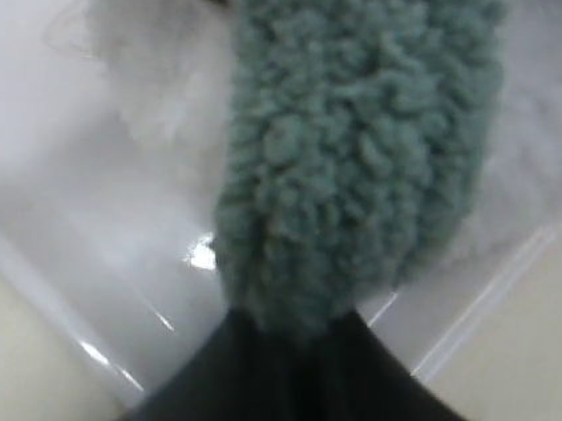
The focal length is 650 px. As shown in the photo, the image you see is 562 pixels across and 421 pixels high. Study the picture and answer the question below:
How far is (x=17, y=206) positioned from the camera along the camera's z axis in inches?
8.00

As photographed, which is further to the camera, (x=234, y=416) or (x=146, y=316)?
(x=146, y=316)

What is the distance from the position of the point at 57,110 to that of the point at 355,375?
0.156 meters

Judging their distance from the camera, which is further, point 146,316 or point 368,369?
point 146,316

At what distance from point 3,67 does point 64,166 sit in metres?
0.038

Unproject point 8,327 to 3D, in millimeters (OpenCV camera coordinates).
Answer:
(-80, 34, 200)

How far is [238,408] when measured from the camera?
7.3cm

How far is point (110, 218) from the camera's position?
20.4cm

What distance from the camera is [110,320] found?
201 millimetres

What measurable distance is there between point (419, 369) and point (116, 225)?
10.1 cm

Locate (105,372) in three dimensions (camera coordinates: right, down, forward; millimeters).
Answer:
(-52, 48, 200)

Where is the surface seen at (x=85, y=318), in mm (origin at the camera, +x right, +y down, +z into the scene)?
(-59, 32, 201)

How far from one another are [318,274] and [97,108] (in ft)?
0.486

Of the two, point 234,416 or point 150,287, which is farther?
point 150,287

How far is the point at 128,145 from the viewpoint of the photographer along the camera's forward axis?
208 mm

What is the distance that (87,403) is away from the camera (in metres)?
0.198

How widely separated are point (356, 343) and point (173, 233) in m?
0.122

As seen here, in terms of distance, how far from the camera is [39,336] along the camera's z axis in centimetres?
20.0

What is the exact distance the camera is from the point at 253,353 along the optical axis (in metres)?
0.087

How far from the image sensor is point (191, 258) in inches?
8.04

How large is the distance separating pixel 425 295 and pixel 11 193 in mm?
130
